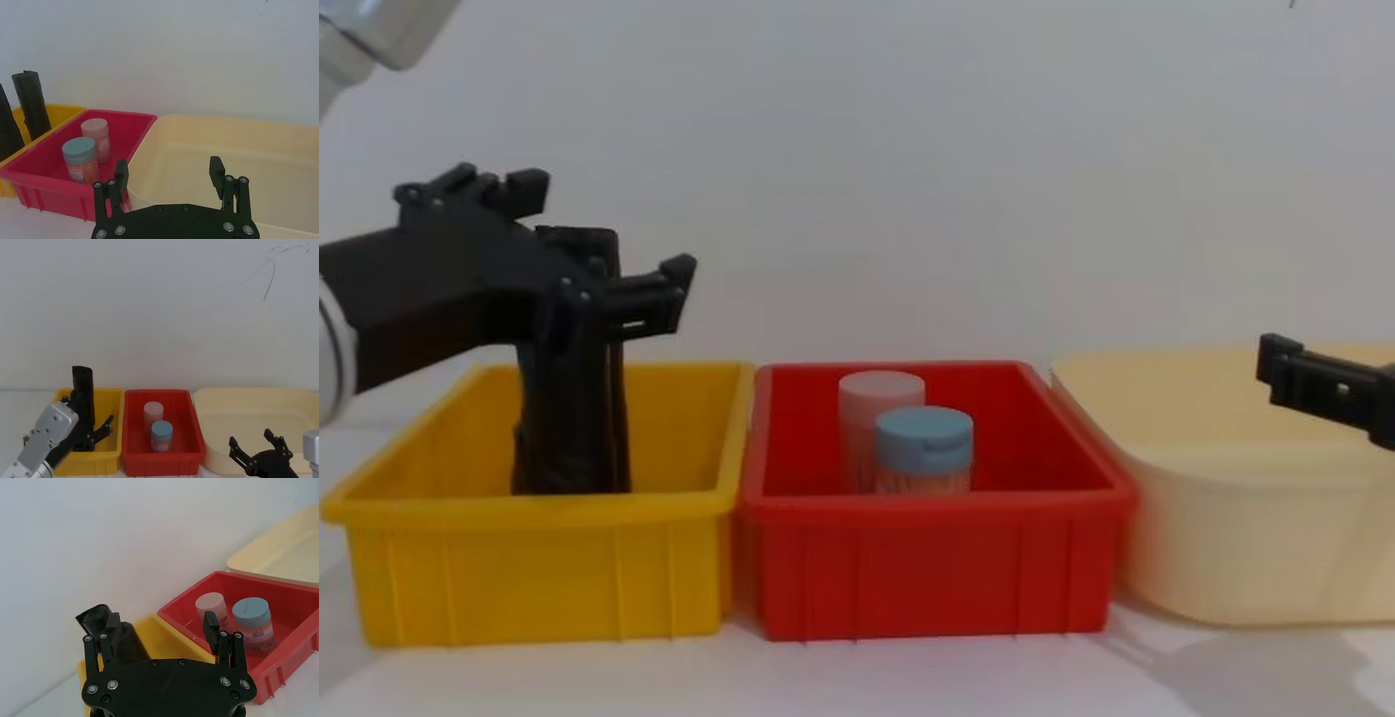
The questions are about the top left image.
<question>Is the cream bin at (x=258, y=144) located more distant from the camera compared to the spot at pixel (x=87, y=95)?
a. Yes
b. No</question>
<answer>b</answer>
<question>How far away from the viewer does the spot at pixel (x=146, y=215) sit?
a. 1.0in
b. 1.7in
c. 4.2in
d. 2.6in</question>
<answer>c</answer>
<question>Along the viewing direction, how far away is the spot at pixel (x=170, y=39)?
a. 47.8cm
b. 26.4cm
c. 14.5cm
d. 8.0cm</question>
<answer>a</answer>
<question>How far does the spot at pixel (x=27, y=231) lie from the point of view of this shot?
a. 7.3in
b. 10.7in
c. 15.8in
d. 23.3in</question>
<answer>b</answer>
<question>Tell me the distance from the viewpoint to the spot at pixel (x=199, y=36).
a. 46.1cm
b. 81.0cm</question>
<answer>a</answer>
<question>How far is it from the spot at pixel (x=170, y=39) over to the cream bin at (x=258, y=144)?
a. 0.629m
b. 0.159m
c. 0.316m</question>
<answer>c</answer>
